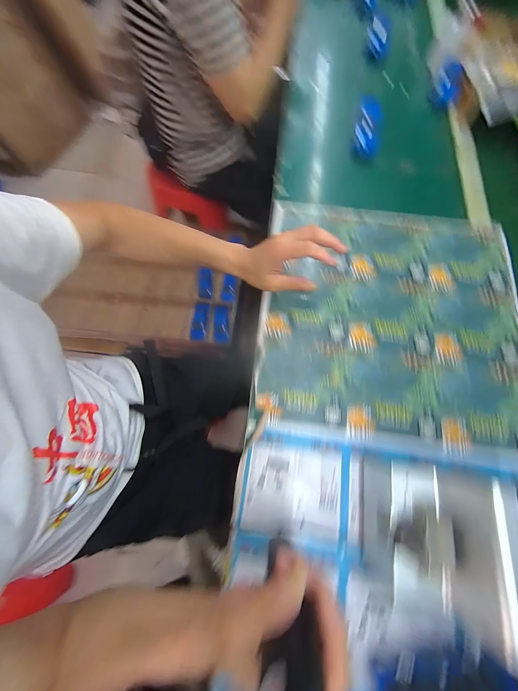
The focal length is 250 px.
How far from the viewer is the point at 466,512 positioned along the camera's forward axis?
0.26 m

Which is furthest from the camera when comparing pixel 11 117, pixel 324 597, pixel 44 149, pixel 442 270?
pixel 44 149

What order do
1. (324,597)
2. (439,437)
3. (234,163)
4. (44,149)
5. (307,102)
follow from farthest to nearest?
(44,149) → (234,163) → (307,102) → (439,437) → (324,597)

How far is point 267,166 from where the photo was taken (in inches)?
29.74

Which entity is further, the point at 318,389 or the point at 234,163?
the point at 234,163

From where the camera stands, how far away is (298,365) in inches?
16.08

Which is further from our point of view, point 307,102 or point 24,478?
point 307,102

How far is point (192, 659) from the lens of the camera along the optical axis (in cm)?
20.4

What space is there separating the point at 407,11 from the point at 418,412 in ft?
3.84

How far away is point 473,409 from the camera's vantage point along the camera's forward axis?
387mm

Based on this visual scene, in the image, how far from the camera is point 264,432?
37.2 cm

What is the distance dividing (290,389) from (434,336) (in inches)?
10.54

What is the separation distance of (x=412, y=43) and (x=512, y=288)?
0.78 metres

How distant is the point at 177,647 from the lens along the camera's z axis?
216 millimetres

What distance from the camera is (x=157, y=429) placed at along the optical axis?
1.600ft

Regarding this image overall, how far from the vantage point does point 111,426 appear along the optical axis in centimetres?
40.5

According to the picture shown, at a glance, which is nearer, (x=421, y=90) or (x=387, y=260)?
(x=387, y=260)

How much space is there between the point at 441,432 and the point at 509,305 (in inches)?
10.86

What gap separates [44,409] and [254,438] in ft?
0.87

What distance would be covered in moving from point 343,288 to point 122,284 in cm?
79.3

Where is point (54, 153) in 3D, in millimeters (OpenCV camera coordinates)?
(-1304, -1223, 1572)

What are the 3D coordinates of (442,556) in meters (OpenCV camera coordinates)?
(0.191, 0.220, 0.257)

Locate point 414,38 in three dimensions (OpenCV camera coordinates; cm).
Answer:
(43.9, -86.6, 69.7)
